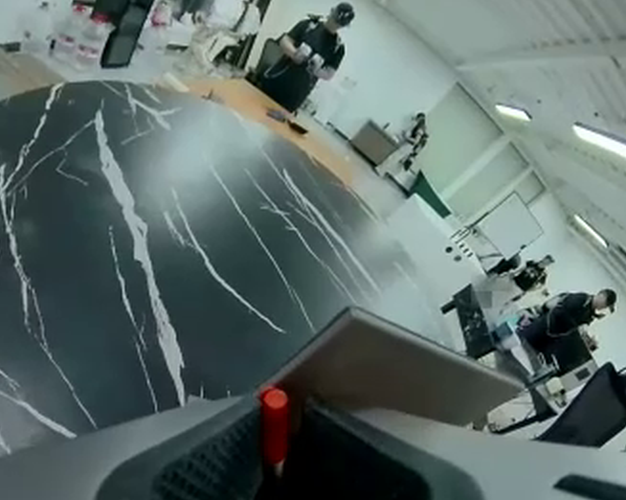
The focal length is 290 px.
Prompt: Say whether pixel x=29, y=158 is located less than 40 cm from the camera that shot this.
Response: Yes.

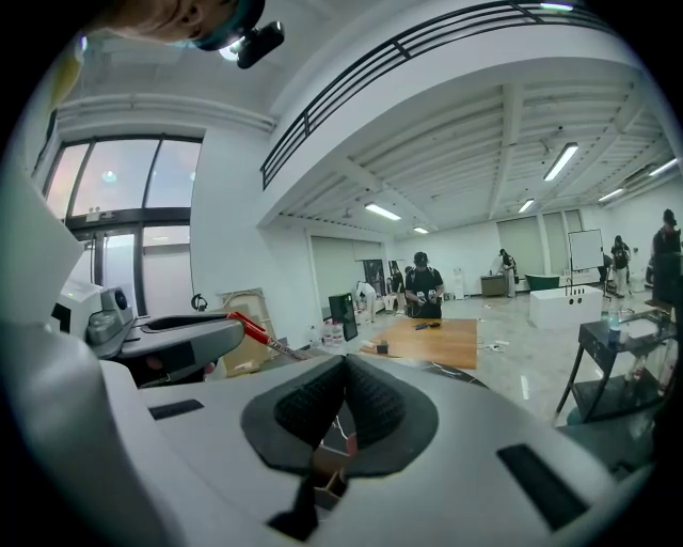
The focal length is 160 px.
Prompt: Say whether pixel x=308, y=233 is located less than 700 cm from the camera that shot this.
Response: Yes.

